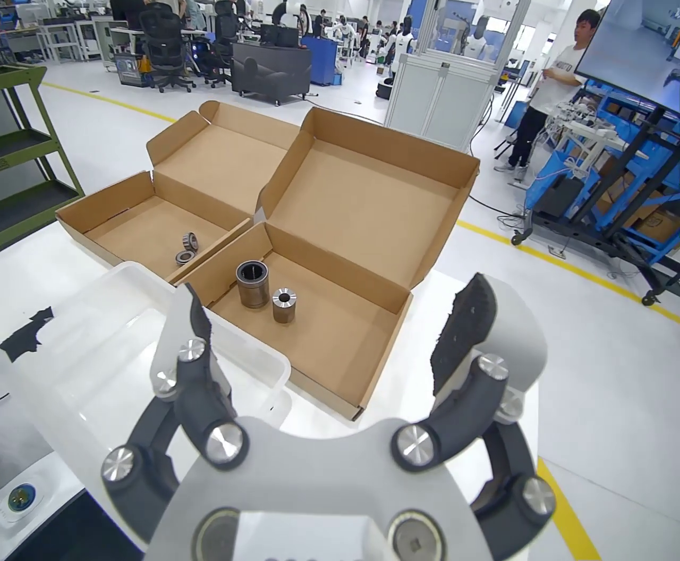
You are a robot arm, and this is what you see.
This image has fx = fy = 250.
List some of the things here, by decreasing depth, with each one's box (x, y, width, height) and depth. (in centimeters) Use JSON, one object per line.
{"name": "blue cabinet", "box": [301, 36, 36, 49], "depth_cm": 346.2}
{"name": "black office chair", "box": [199, 0, 40, 88], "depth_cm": 309.7}
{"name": "black office chair", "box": [139, 8, 57, 85], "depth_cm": 263.2}
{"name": "open cardboard box", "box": [56, 101, 243, 183], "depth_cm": 58.4}
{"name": "metal ball bearing", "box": [183, 232, 16, 20], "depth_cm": 49.2}
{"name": "metal ball bearing", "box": [175, 249, 22, 17], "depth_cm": 49.0}
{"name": "open cardboard box", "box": [182, 108, 297, 311], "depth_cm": 46.2}
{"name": "metal cylinder", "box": [236, 260, 33, 49], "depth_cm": 43.0}
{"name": "metal cylinder", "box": [272, 287, 25, 37], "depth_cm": 41.3}
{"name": "clear plastic bin", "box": [0, 262, 291, 286], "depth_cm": 32.8}

